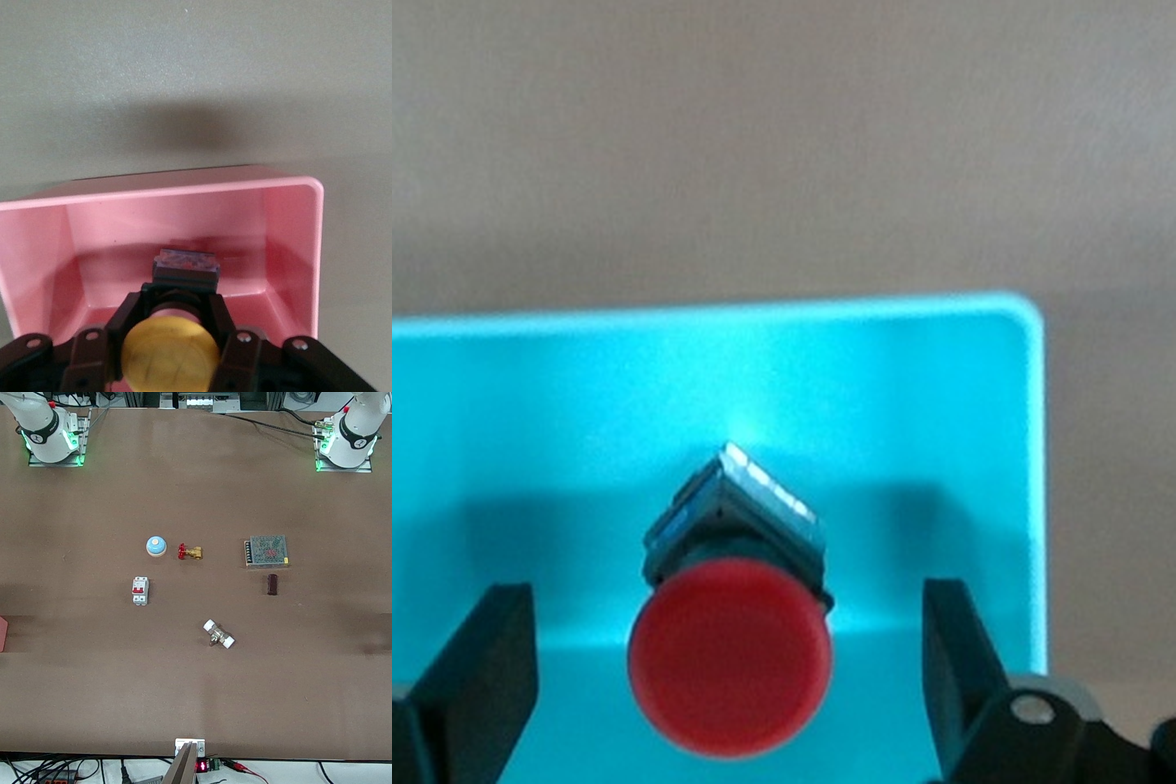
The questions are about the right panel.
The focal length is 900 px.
Could you work out the full three-part move from my fingertips to the red button located at (x=727, y=651) in centimeters?
Answer: Left 0.0 centimetres / down 0.5 centimetres / back 0.3 centimetres.
